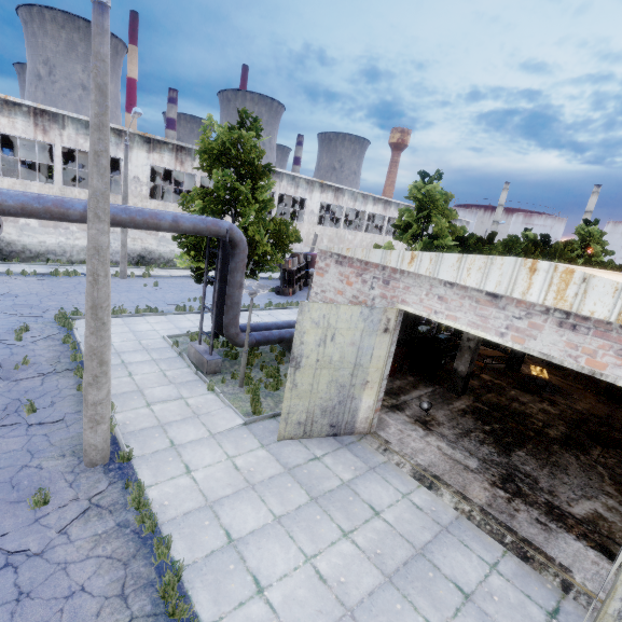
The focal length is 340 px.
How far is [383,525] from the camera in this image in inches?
286

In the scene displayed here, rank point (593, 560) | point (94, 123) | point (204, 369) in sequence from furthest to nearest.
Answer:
point (204, 369)
point (593, 560)
point (94, 123)

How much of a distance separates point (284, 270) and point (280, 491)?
1953 centimetres

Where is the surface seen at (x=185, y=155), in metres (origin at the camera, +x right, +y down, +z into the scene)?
(-10.20, -12.63, 27.61)

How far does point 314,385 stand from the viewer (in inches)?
355

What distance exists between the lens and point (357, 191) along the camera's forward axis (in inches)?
1598

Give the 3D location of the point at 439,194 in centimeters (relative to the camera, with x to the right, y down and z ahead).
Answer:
(799, -731, 2194)

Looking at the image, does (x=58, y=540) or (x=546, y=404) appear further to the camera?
(x=546, y=404)

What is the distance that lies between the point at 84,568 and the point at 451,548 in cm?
665

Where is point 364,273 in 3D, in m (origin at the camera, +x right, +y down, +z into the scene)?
(1.54, -1.10, 10.07)

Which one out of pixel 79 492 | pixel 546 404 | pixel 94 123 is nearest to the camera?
pixel 94 123

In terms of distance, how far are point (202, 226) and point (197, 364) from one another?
5104 millimetres

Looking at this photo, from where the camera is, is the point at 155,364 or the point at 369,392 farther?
the point at 155,364

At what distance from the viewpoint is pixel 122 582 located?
5253 mm

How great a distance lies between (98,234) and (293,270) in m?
19.5

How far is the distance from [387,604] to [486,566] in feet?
7.77

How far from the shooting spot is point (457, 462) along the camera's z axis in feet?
31.7

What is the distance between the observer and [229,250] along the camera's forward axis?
1245 cm

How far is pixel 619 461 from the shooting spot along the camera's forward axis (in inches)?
443

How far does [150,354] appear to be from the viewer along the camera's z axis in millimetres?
12935

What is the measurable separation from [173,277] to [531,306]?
24316 millimetres

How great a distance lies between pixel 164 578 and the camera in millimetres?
5160

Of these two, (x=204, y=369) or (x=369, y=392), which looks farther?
(x=204, y=369)
